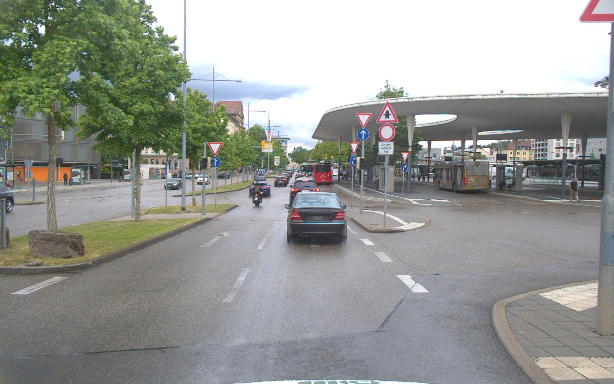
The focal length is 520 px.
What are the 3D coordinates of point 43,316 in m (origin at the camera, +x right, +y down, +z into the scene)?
(-3.29, 1.48, 6.33)

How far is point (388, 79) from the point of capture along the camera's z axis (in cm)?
6023

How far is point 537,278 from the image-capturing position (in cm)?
904

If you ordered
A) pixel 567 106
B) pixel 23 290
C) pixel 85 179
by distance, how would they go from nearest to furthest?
1. pixel 23 290
2. pixel 567 106
3. pixel 85 179

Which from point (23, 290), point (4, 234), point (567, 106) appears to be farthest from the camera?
point (567, 106)

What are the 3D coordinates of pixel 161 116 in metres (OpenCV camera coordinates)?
(-5.72, -2.61, 19.62)

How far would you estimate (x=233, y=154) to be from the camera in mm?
68685

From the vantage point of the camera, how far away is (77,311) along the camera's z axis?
21.6 ft

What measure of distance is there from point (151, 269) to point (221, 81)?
5163 cm

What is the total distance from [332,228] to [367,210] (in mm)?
15771

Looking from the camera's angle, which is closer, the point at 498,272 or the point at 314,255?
the point at 498,272

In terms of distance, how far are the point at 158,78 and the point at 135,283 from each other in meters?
11.5

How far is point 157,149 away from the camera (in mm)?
20118

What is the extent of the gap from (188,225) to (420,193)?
3115cm

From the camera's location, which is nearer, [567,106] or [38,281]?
[38,281]

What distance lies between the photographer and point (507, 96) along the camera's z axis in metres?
39.6

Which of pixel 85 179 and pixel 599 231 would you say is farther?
pixel 85 179

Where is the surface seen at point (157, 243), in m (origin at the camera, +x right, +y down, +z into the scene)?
(-4.39, 1.47, 14.70)

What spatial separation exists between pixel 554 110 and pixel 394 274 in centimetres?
3911

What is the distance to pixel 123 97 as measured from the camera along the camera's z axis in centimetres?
1902

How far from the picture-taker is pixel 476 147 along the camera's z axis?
60.1 m

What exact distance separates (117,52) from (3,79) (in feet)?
7.79

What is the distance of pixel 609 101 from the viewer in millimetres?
39019
